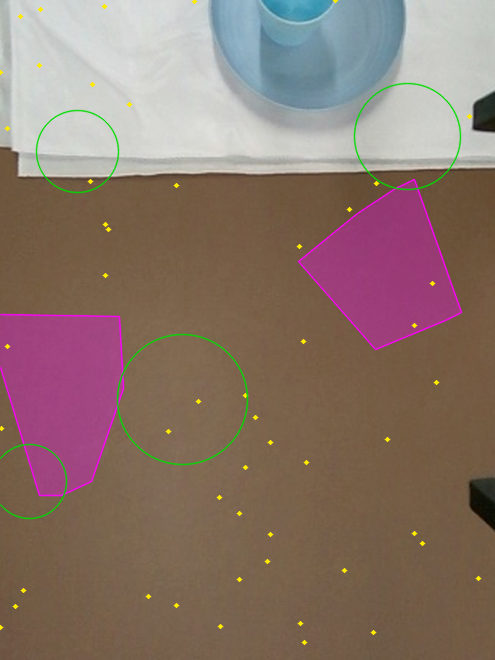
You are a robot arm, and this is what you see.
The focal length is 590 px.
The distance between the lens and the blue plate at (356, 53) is 0.565 metres.
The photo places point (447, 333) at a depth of 0.618 metres.
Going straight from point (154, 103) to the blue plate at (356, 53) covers 0.212 metres.
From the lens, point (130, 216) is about 0.585 metres away.
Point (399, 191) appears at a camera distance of 0.597 metres.
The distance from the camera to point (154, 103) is 0.569 metres.
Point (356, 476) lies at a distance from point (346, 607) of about 0.141 metres.
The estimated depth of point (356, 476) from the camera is 0.630 metres.
